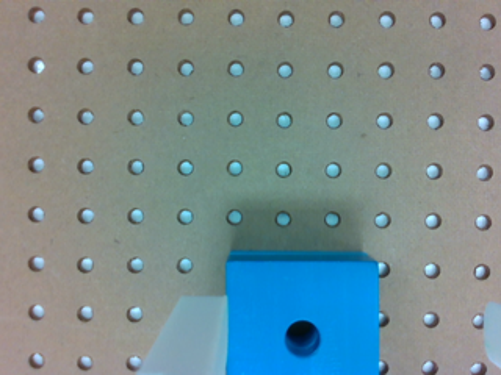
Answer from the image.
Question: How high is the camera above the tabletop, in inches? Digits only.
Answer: 9.5

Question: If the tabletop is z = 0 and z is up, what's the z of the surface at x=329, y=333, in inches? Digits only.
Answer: 1.2

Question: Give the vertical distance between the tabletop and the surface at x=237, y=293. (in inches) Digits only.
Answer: 1.2

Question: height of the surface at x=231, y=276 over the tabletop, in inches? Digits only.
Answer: 1.2

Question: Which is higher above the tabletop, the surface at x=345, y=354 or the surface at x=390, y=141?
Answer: surface at x=345, y=354

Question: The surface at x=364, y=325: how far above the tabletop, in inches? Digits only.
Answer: 1.2

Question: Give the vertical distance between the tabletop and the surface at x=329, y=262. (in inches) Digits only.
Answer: 1.2

